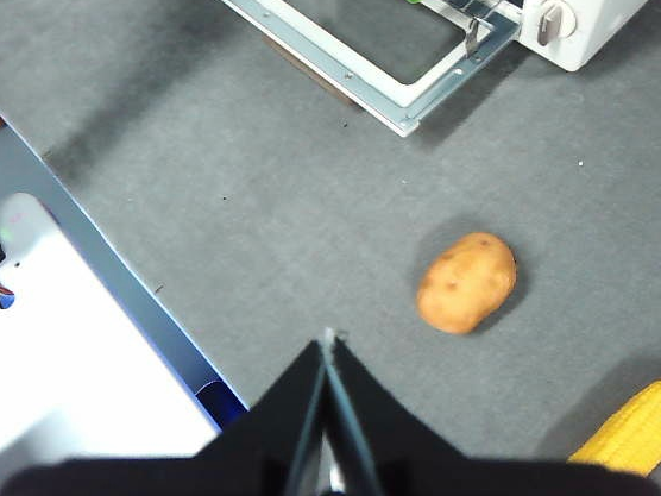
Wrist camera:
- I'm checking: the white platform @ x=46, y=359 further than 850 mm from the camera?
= No.
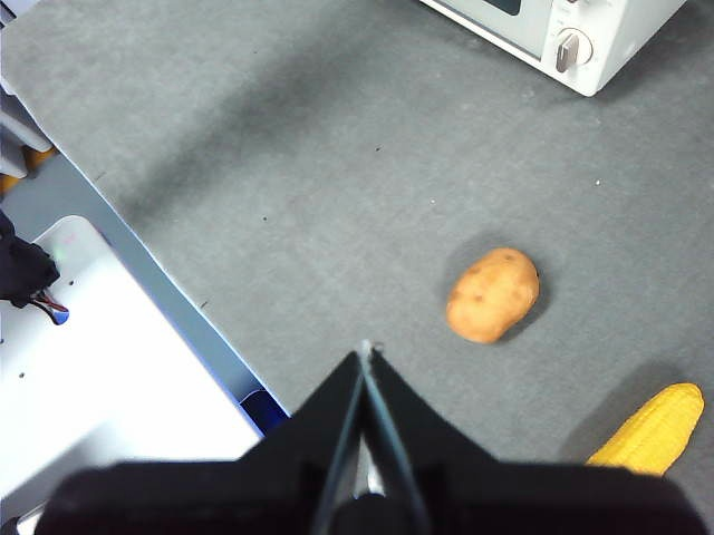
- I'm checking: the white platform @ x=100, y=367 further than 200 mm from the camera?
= Yes.
